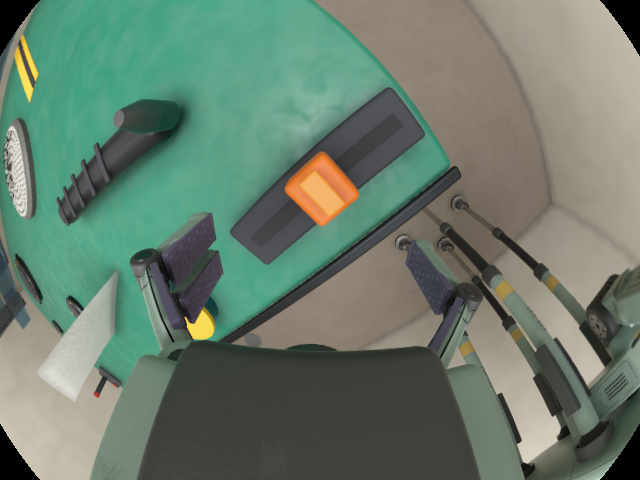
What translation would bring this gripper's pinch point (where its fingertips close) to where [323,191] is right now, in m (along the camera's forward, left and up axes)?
(0.063, -0.007, 0.048)

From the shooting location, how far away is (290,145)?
0.771 ft

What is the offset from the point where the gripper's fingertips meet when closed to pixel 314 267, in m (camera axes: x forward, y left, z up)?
(0.182, 0.004, -0.034)

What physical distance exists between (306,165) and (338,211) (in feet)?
0.175

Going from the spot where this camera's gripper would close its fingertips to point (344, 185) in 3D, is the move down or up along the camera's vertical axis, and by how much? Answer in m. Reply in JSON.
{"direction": "up", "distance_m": 0.055}

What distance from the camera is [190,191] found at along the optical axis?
0.256 meters

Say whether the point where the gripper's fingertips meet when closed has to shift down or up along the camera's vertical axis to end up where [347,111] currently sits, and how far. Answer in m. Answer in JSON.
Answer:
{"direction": "up", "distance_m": 0.147}

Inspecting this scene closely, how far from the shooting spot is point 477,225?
1102mm

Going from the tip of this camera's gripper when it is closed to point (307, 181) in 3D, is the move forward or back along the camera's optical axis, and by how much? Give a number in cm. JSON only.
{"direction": "forward", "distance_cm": 5.8}

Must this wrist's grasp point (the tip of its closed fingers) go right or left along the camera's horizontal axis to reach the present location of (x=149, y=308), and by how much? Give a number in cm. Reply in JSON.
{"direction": "left", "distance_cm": 5.3}

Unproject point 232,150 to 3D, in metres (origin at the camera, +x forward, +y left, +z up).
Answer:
(0.235, 0.104, 0.106)

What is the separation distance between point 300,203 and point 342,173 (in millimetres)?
48

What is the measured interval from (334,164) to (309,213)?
0.172 ft

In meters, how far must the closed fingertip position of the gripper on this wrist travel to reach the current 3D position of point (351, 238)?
0.167

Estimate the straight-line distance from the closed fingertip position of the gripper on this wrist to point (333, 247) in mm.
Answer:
168

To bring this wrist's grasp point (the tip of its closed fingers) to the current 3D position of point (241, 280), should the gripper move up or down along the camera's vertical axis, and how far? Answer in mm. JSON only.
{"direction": "down", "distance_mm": 58}

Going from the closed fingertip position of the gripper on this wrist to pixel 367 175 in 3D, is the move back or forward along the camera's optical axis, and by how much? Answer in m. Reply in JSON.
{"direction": "forward", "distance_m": 0.101}

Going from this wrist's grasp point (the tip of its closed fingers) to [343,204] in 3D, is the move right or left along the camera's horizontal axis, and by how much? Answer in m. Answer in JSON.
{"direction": "right", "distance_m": 0.026}

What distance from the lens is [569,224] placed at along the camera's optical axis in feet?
2.675

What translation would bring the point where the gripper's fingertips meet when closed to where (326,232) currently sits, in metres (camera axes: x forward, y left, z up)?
(0.156, -0.013, 0.015)
